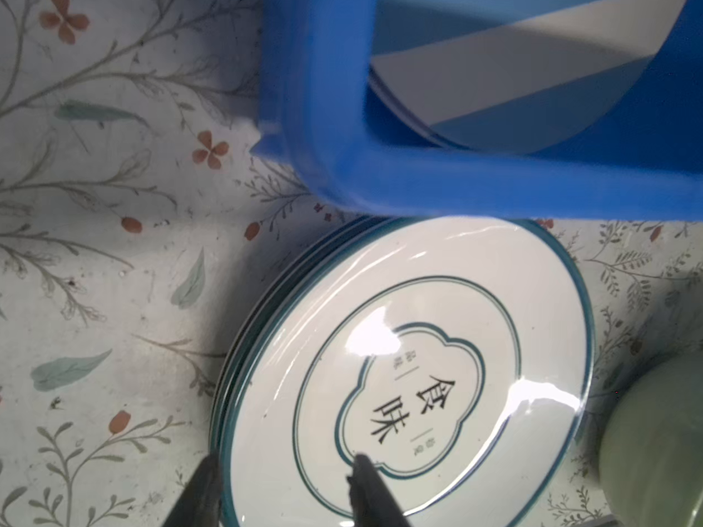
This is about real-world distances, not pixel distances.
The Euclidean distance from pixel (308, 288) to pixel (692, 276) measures 12.5 in.
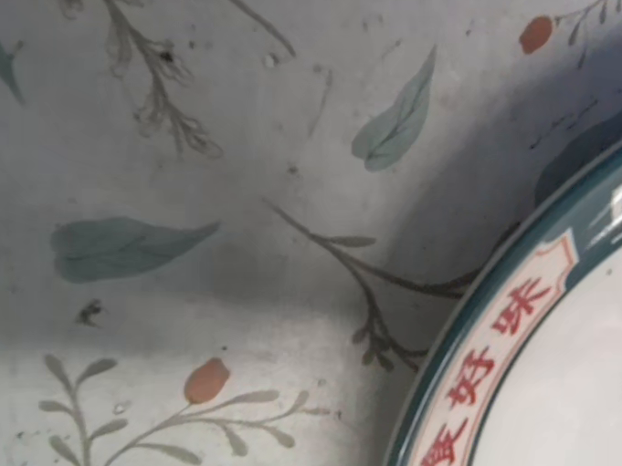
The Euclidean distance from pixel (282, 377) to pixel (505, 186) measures 2.6 in.
